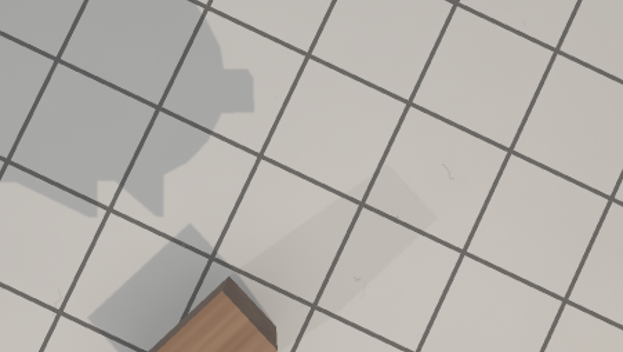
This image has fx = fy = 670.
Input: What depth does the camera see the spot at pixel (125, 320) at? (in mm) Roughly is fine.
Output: approx. 255 millimeters
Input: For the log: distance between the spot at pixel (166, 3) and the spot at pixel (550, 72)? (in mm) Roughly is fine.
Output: approx. 153 millimeters
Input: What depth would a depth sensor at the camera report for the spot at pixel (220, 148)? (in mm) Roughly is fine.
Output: approx. 259 millimeters
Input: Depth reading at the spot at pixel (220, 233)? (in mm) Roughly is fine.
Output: approx. 258 millimeters
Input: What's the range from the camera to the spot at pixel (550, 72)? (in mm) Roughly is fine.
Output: approx. 268 millimeters
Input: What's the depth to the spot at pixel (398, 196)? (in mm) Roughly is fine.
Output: approx. 263 millimeters
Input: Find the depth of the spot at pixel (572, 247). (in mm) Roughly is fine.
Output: approx. 267 millimeters
